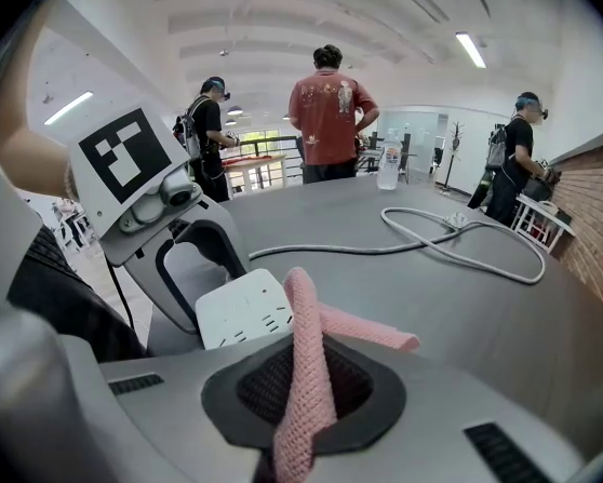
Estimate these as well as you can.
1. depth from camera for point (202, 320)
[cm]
12.4 cm
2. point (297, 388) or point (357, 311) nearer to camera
point (297, 388)
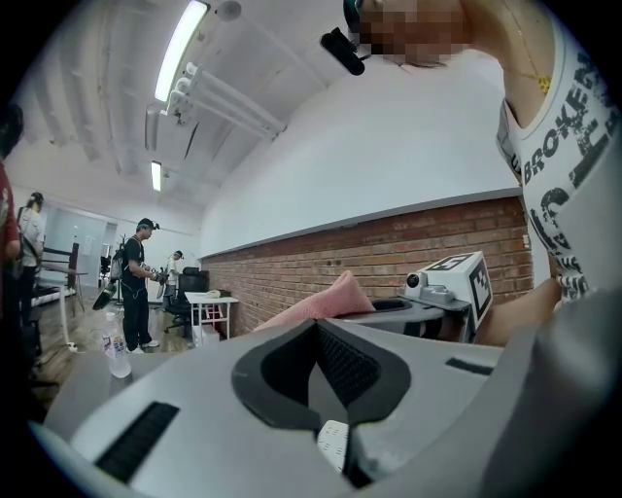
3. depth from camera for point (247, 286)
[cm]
168.1 cm
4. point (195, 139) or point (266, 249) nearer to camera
point (266, 249)
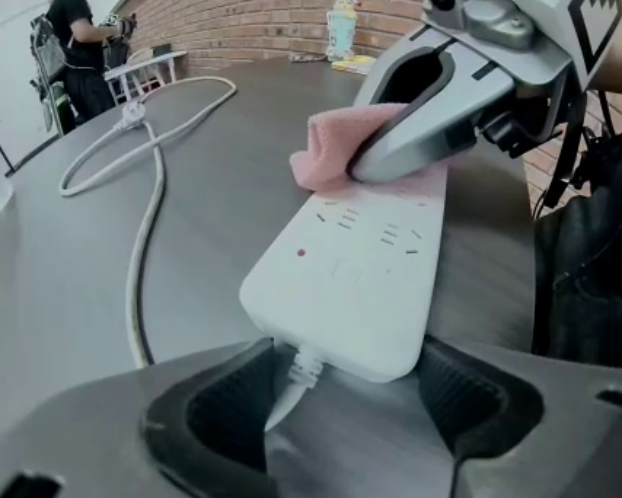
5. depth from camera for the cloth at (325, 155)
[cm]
11.1 cm
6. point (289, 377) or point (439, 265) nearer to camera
point (289, 377)
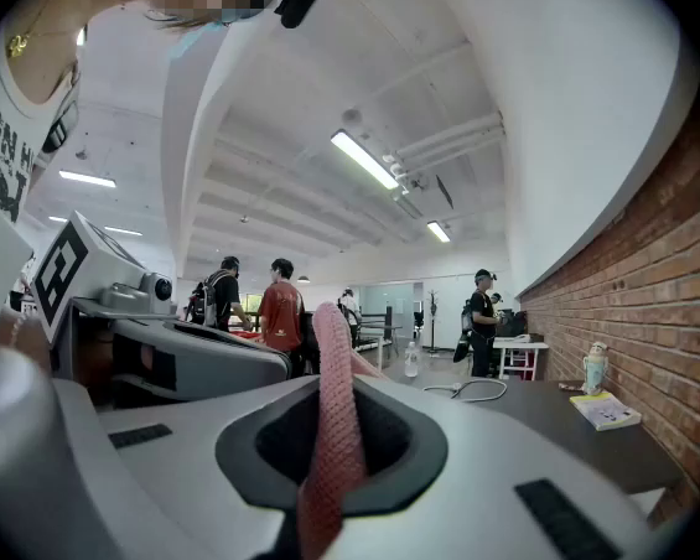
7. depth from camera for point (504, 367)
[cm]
163.9 cm
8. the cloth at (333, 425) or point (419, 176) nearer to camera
the cloth at (333, 425)
